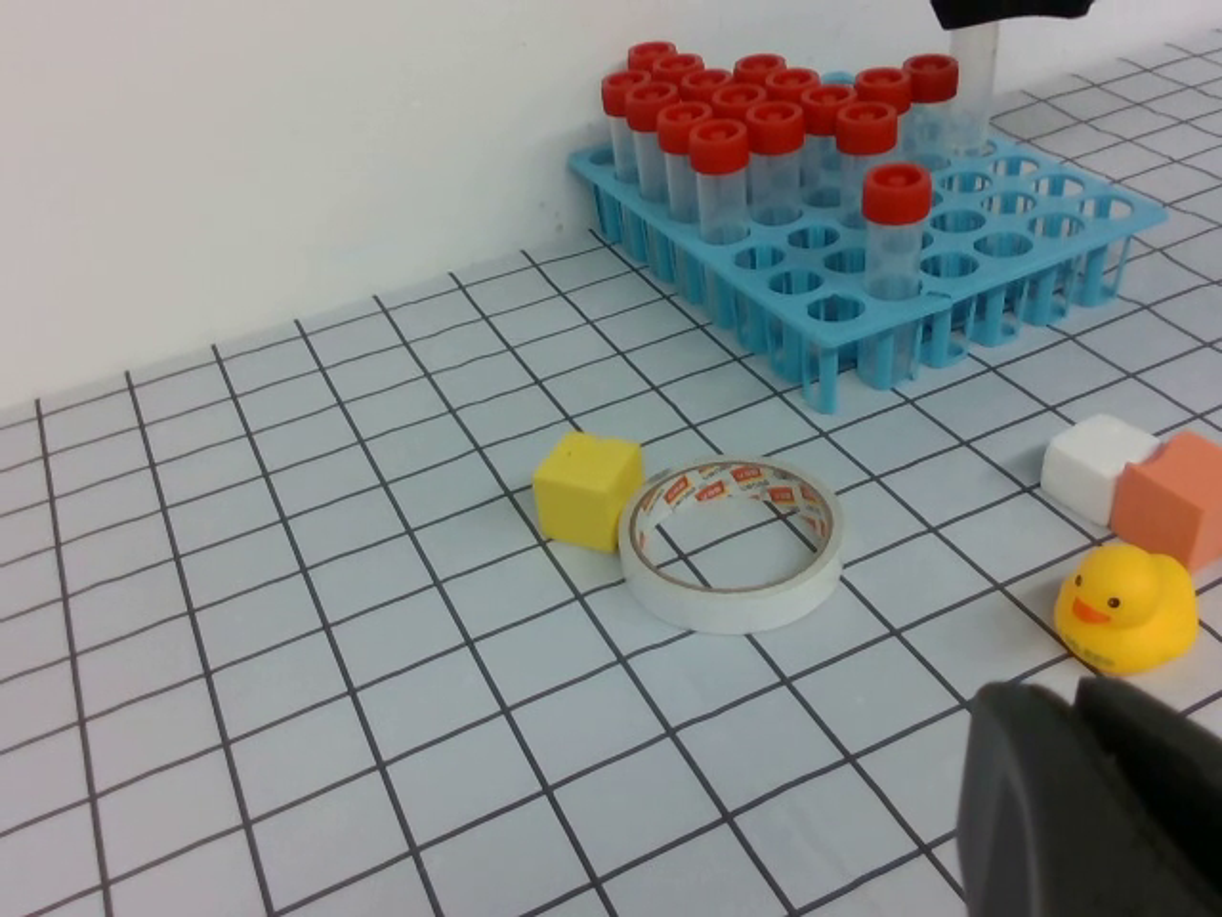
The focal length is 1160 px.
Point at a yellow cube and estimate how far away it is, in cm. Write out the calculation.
Location: (587, 478)
Edges: (572, 543), (598, 437)
Size in pixels = √((598 - 572)² + (543 - 437)²) = 109 px
Physical size ≈ 4.7 cm
Depth = focal length · physical size / size in pixels = 1160 · 4.7 / 109 = 50.0 cm
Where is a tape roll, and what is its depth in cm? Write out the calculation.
Location: (749, 610)
Edges: (619, 545), (839, 545)
Size in pixels = 839 - 619 = 220 px
Physical size ≈ 8.8 cm
Depth = focal length · physical size / size in pixels = 1160 · 8.8 / 220 = 46.4 cm
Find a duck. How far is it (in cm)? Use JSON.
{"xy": [1127, 619], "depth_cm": 40.0}
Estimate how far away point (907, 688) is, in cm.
42.0
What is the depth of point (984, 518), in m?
0.49
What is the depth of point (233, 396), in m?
0.62
